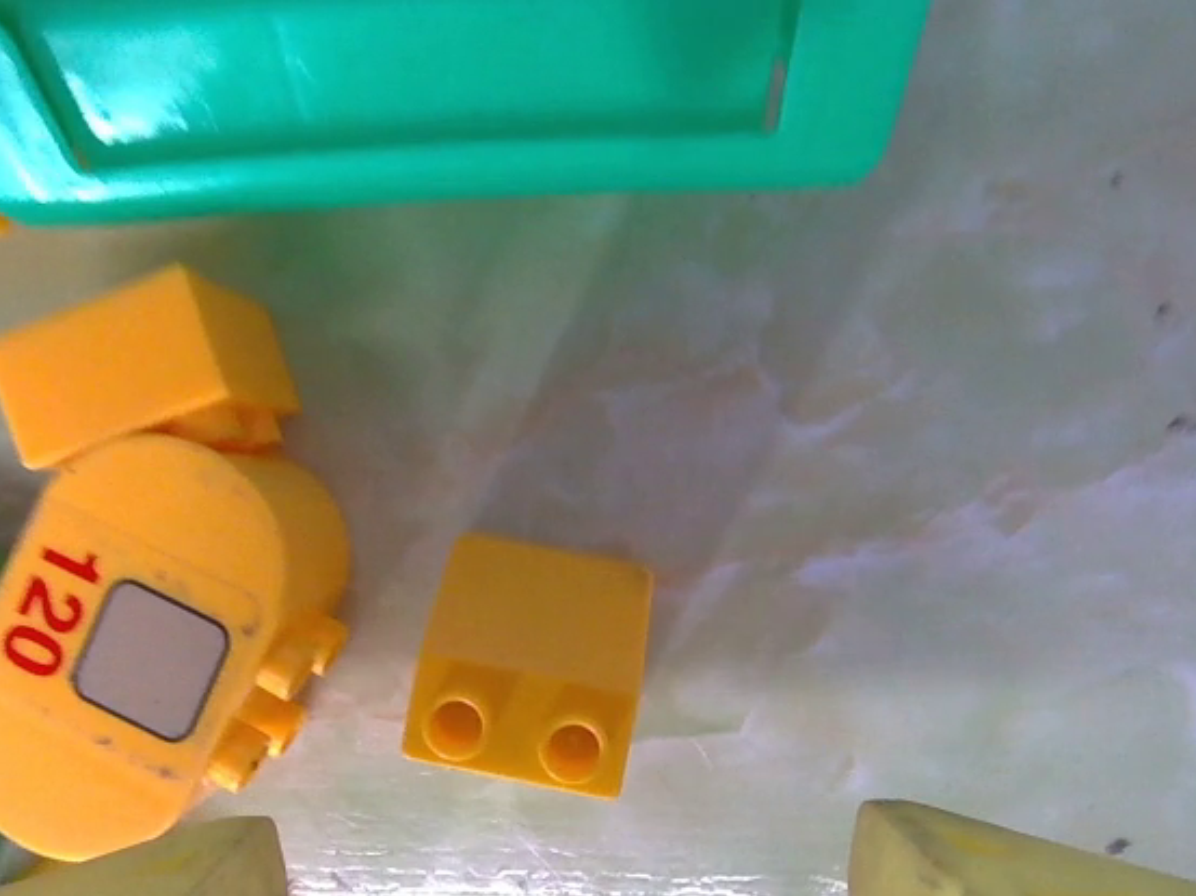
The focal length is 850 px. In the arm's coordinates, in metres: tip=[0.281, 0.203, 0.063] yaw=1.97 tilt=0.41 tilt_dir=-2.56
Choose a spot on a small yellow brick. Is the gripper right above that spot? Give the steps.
Small yellow brick: pixel (530, 661)
Going straight down, the gripper lands at: (580, 773)
Offset right in the image ~ -0.008 m
Offset up in the image ~ 0.015 m
Image right, in the arm's axes = (cos(yaw), sin(yaw)) = (cos(1.97), sin(1.97)) = (-0.389, 0.921)
Image up, in the arm's axes = (-sin(yaw), cos(yaw)) = (-0.921, -0.389)
Move = offset right * image right + offset up * image up = -0.008 * (-0.389, 0.921) + 0.015 * (-0.921, -0.389) = (-0.011, -0.013) m
Goal = tip + move = (0.281, 0.203) + (-0.011, -0.013) = (0.270, 0.190) m
Length of the move = sqrt((-0.011)**2 + (-0.013)**2) = 0.017 m
Lined up (within 0.02 m)? 0.017 < 0.02, so yes
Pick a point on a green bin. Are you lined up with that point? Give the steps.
Green bin: pixel (394, 87)
Going straight down, the gripper lands at: (580, 773)
Offset right in the image ~ -0.020 m
Offset up in the image ~ 0.091 m
Image right, in the arm's axes = (cos(yaw), sin(yaw)) = (cos(1.97), sin(1.97)) = (-0.389, 0.921)
Image up, in the arm's axes = (-sin(yaw), cos(yaw)) = (-0.921, -0.389)
Move = offset right * image right + offset up * image up = -0.020 * (-0.389, 0.921) + 0.091 * (-0.921, -0.389) = (-0.076, -0.054) m
Goal = tip + move = (0.281, 0.203) + (-0.076, -0.054) = (0.205, 0.149) m
Length of the move = sqrt((-0.076)**2 + (-0.054)**2) = 0.093 m
Lined up (within 0.02 m)? 0.093 >= 0.02, so no
